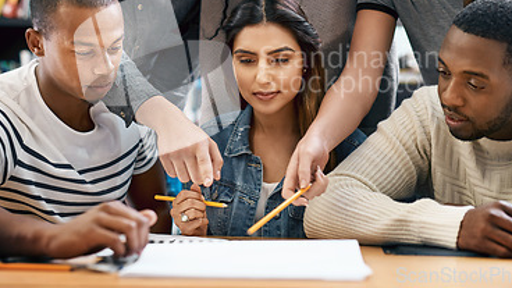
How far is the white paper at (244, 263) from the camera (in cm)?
94.5
